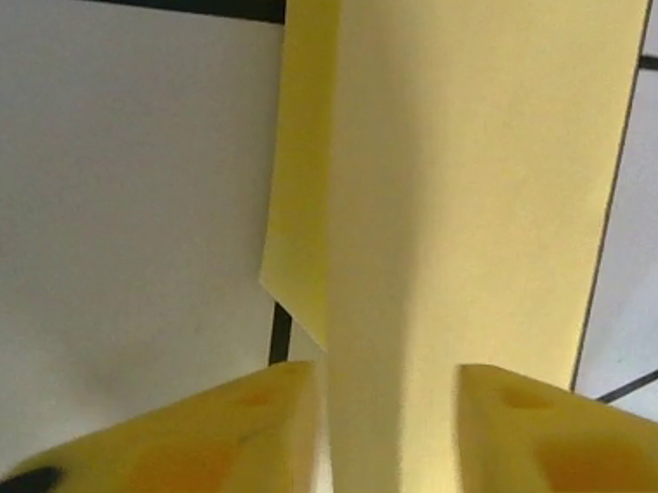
Question: What planar nudge makes the fingers point straight at the paper at pixel (x=480, y=72)? In cm, please.
Answer: 1.9 centimetres to the right, then 2.5 centimetres up

Question: Suppose you drive the end effector forward by 9 centimetres. Would you still come up short of the paper at pixel (x=480, y=72)?
Answer: Nope

